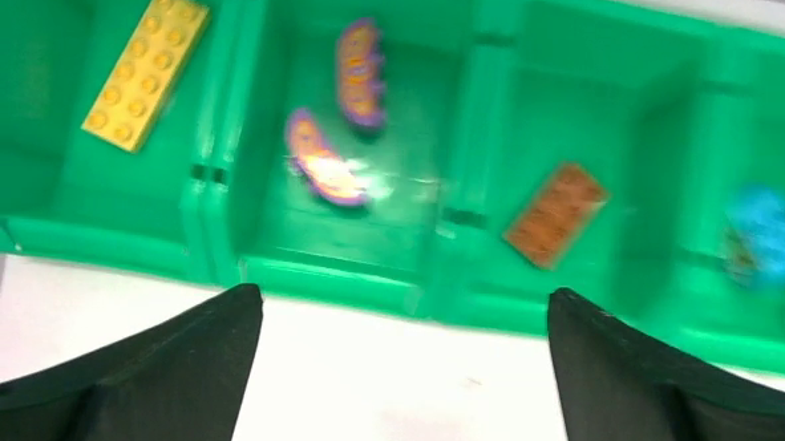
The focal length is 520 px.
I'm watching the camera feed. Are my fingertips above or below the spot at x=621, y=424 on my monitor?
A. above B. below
A.
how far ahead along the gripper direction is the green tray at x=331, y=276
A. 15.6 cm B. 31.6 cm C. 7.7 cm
C.
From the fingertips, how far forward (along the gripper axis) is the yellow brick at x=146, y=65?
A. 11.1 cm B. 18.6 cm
B.
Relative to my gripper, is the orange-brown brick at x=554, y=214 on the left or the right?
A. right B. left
A.
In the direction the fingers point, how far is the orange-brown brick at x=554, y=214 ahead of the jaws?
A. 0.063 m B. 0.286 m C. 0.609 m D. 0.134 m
D.
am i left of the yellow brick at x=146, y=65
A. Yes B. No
B.
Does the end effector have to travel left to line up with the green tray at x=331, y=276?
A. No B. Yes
B.
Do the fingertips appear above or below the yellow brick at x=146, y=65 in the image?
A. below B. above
A.
